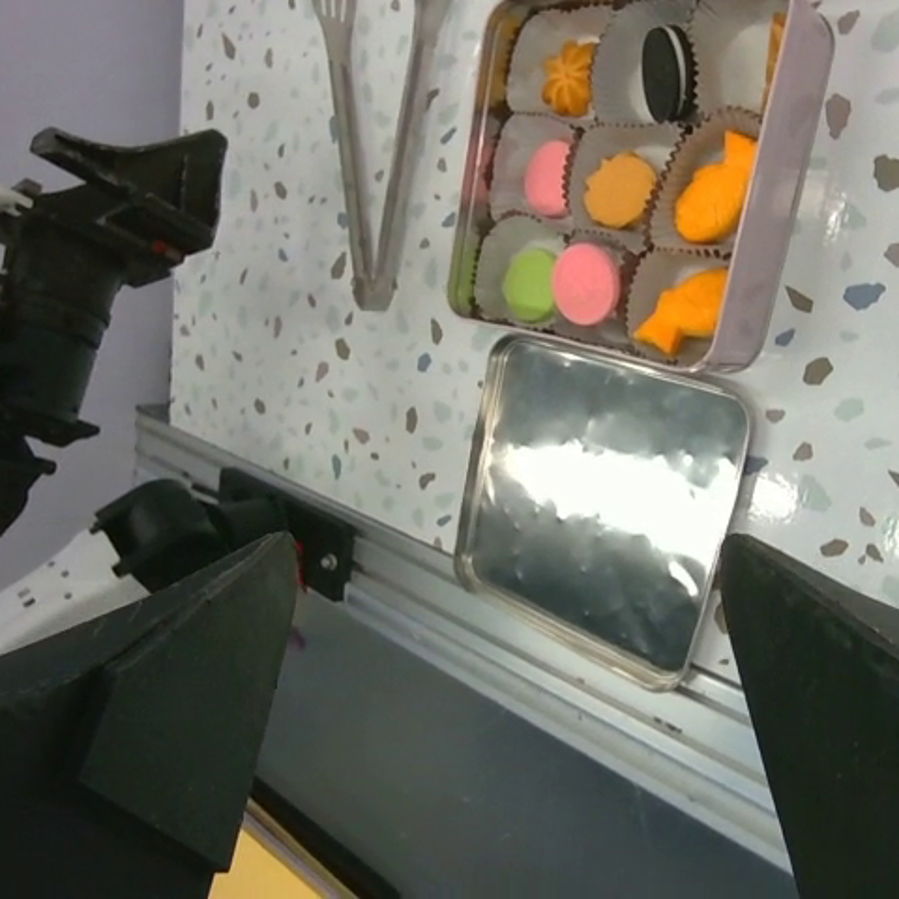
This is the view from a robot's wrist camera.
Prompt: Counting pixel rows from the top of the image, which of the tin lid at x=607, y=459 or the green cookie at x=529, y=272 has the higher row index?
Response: the tin lid

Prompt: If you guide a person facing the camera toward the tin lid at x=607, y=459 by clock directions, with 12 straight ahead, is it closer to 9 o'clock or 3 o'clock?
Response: 9 o'clock

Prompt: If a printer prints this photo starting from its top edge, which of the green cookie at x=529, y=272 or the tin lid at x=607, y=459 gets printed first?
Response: the green cookie

